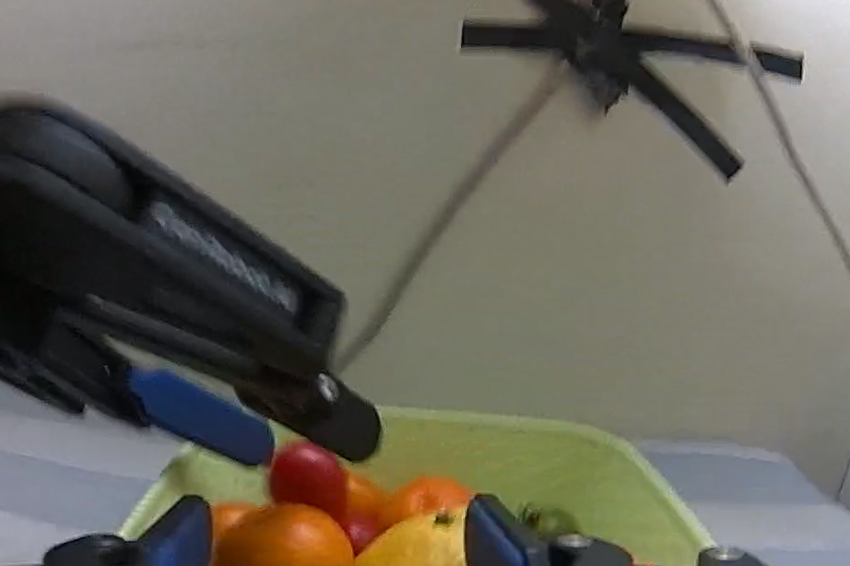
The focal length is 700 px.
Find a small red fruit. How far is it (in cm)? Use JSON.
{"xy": [307, 473], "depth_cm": 23.4}
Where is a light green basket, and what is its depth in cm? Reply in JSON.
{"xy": [589, 473], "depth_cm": 27.2}
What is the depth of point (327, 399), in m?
0.18
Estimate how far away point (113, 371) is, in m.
0.21
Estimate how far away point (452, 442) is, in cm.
29.2
